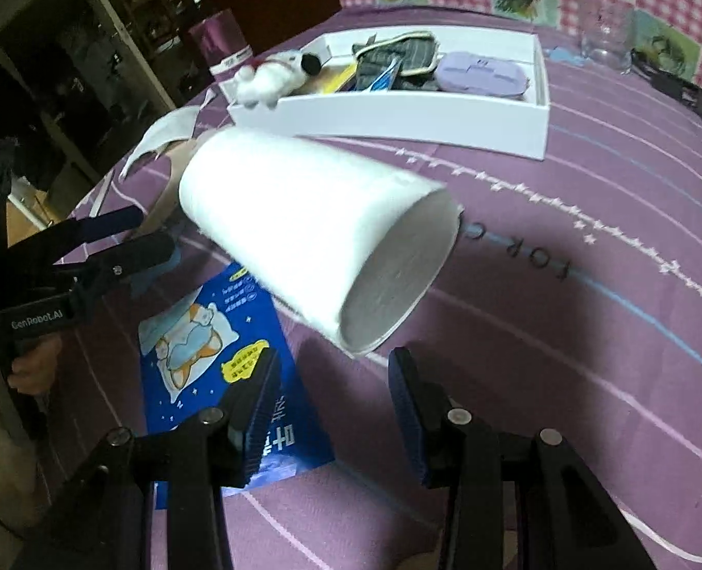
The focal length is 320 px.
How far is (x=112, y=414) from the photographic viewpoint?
0.152 metres

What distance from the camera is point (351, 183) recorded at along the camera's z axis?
10.8cm

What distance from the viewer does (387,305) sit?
0.124m

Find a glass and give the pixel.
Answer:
(604, 34)

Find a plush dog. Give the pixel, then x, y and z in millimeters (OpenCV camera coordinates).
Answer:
[274, 75], at (-59, -168, 209)

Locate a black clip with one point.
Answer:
(671, 81)

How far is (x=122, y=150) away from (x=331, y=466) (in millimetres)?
3297

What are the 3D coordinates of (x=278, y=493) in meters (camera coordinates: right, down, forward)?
(-0.030, 0.091, 0.113)

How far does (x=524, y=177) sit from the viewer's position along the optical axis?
166 mm

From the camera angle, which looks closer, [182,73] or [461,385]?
[461,385]

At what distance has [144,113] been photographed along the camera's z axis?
88.66 inches

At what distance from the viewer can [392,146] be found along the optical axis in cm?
21.0

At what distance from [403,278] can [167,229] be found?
21.5 cm

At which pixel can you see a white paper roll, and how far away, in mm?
(315,241), 103 mm

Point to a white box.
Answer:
(388, 117)

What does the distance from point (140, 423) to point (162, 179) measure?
0.264 m

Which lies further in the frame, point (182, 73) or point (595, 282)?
point (182, 73)

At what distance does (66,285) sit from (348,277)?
134 millimetres

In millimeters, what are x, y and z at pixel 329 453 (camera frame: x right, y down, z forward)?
(-8, 70, 119)

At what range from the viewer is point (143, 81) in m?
1.452

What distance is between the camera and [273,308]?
16.3 centimetres

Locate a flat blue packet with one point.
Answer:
[217, 343]

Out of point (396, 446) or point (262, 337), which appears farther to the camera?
point (262, 337)
